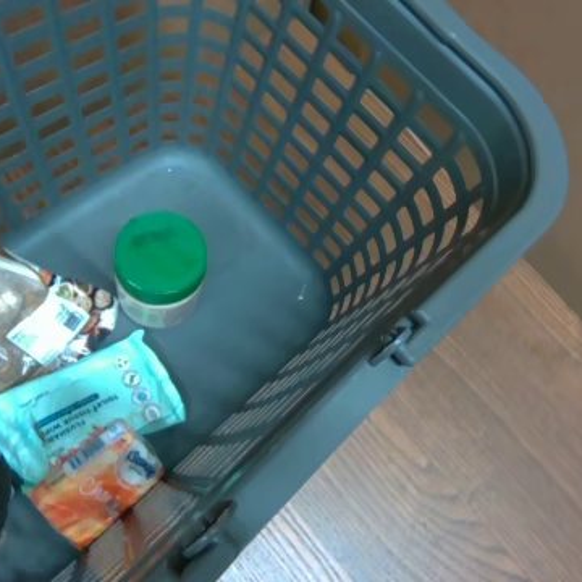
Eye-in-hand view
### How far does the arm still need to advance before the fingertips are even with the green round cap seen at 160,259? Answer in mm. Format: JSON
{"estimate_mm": 277}

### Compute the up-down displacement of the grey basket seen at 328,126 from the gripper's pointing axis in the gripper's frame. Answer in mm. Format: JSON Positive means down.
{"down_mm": -11}

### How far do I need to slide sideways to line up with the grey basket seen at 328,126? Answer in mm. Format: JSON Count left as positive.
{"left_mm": -32}

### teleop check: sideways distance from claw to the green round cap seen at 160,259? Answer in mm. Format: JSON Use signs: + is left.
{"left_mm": 90}

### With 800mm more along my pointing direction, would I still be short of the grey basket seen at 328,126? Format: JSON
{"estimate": false}

